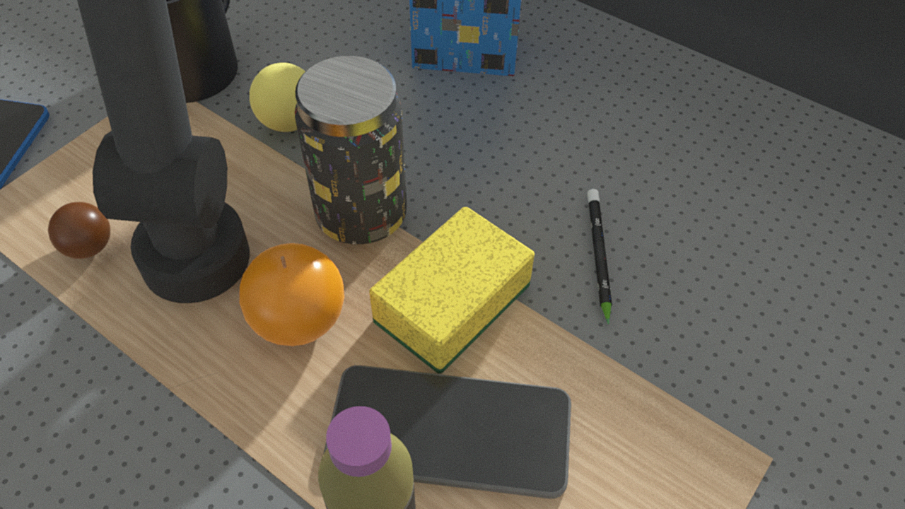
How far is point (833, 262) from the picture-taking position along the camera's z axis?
2.059ft

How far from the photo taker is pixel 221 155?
55.7 centimetres

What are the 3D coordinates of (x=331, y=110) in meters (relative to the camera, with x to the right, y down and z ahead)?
(-0.079, -0.094, 0.532)

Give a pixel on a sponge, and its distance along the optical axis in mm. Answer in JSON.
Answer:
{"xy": [451, 288], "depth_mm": 558}

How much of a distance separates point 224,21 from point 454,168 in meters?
0.239

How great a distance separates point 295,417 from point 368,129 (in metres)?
0.197

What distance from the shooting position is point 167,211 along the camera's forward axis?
524 millimetres

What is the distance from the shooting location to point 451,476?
0.513 metres

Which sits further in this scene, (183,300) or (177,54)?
(177,54)

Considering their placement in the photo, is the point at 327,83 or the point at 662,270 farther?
the point at 662,270

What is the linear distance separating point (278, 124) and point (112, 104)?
0.199m

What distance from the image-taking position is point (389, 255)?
0.626 metres

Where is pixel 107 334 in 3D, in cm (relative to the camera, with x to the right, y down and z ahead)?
(-24.6, 5.7, 58.2)

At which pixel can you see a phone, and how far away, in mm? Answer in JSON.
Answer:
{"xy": [469, 428], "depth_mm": 532}

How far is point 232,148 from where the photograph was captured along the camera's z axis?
0.692 meters

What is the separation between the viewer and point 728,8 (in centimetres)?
82.8

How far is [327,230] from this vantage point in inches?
24.59

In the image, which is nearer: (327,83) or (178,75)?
(178,75)

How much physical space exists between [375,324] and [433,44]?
282 mm
